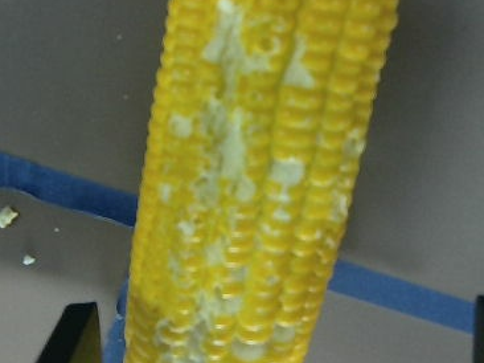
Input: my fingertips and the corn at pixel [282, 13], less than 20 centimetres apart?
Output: Yes.
